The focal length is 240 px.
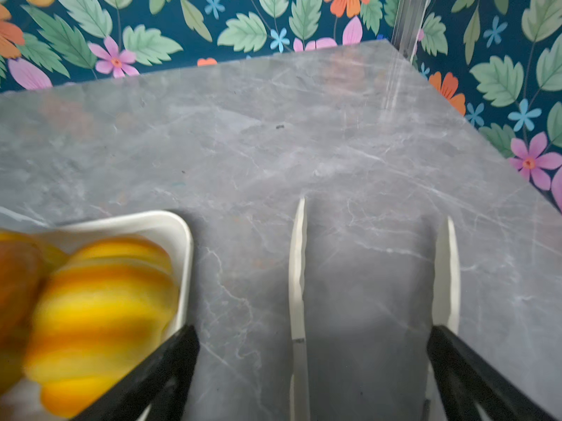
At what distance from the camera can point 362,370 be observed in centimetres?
13.3

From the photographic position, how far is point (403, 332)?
139mm

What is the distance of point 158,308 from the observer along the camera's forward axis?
0.146 m

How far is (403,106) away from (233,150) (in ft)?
0.663

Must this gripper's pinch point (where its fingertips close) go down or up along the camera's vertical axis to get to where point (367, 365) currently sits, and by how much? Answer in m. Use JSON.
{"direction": "down", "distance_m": 0.036}

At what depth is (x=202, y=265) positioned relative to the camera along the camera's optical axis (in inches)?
7.26

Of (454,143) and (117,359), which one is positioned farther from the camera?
(454,143)

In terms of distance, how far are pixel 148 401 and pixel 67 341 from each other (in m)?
0.077

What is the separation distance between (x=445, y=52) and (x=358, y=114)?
0.688 ft

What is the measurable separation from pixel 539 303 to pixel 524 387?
5.2 centimetres

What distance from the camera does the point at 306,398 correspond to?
0.428 feet

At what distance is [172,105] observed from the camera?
0.317 m

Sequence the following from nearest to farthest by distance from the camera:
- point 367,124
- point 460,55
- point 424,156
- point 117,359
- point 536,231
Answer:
point 117,359 → point 536,231 → point 424,156 → point 367,124 → point 460,55

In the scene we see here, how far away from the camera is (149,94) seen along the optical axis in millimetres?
340

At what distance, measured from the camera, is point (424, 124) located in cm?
24.1

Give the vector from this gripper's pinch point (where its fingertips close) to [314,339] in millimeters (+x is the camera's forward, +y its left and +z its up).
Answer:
(50, -10, -26)

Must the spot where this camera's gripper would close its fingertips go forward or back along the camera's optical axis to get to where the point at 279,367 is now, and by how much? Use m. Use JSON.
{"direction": "forward", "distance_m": 0.046}

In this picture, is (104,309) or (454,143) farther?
(454,143)

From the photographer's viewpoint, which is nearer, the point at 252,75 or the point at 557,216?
the point at 557,216

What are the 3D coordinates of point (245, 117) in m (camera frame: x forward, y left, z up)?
(0.285, 0.040, 0.104)

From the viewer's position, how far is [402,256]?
0.165 metres

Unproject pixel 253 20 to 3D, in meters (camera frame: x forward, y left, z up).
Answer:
(0.367, 0.041, 0.277)

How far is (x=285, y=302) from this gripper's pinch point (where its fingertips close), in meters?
0.066

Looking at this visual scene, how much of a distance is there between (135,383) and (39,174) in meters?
0.288

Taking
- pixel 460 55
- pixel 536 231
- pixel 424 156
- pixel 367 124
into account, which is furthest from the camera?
pixel 460 55

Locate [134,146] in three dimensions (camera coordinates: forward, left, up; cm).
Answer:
(27.7, 15.6, 6.5)

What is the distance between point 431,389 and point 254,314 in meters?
0.109
